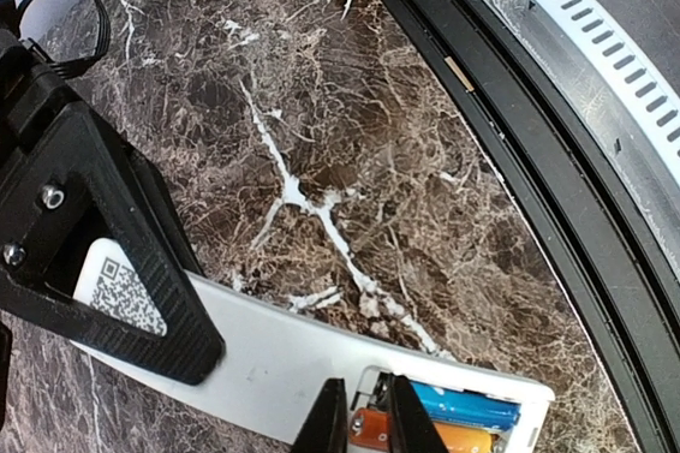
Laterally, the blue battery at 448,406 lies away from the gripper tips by 2.3 cm right.
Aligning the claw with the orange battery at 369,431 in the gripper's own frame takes 0.1 cm right and 1.5 cm down.
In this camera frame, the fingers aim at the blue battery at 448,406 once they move down.
